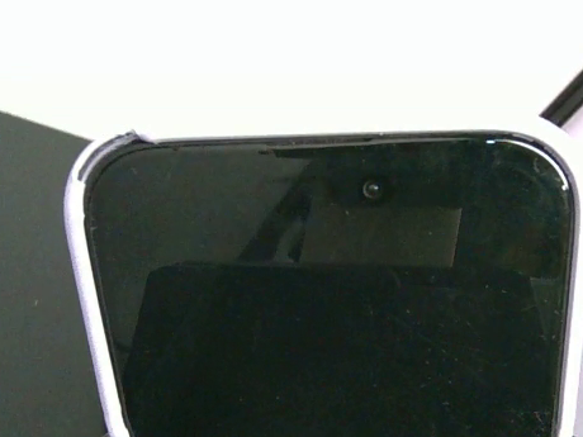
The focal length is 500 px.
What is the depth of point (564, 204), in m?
0.07
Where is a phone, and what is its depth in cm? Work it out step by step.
Position in the image: (333, 321)
Endpoints: (94, 364), (579, 352)
Span in the image = sqrt((579 - 94)^2 + (364 - 352)^2) = 485 px
Real span ≈ 8.0 cm
Distance = focal length * real span / span in the image = 500 * 8.0 / 485 = 8.2 cm
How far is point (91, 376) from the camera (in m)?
0.37
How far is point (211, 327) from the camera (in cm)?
8.2
